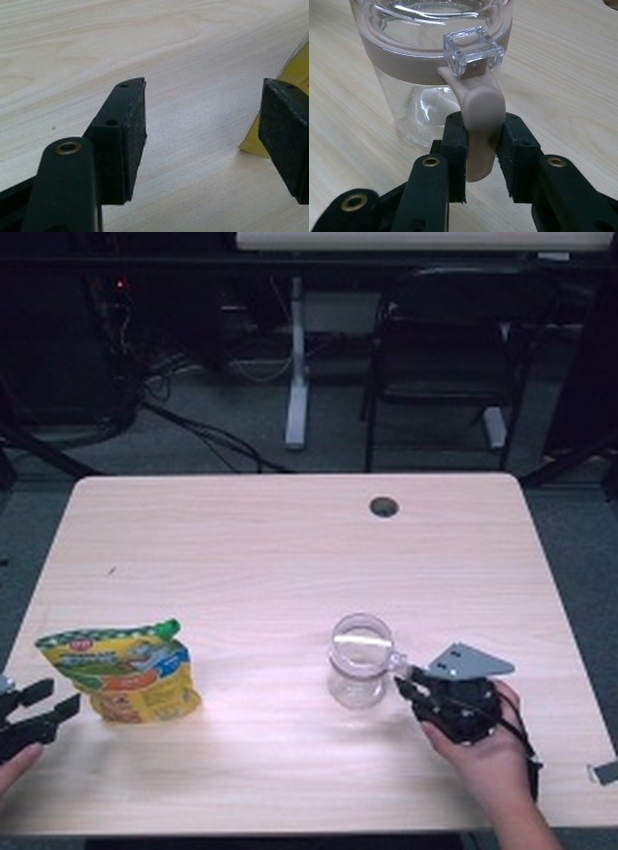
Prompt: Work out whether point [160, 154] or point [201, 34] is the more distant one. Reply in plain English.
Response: Probably point [201, 34].

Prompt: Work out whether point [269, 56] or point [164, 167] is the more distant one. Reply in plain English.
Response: Probably point [269, 56].

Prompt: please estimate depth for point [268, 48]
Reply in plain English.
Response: About 19 cm from the camera.

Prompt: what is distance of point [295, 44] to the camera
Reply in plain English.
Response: I'd estimate 20 cm.

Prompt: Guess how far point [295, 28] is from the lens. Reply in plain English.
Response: The depth is 21 cm.

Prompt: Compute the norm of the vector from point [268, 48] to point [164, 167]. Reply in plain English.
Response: The distance is about 12 cm.

